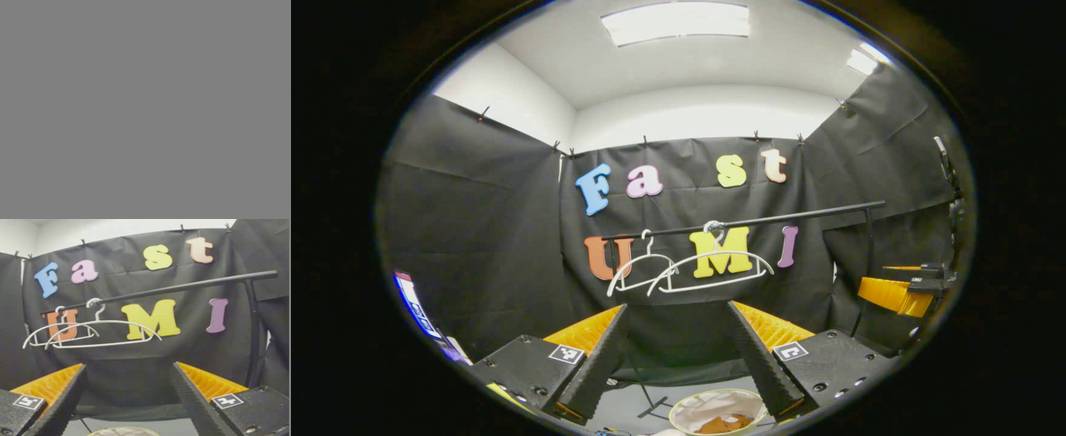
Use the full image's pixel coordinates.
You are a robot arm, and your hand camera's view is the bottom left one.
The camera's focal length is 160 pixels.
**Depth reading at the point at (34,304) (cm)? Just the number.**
109

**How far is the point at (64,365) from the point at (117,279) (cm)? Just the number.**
84

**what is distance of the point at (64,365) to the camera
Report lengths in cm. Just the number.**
109

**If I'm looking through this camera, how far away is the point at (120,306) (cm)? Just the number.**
106

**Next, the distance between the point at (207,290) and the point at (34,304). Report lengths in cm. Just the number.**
134

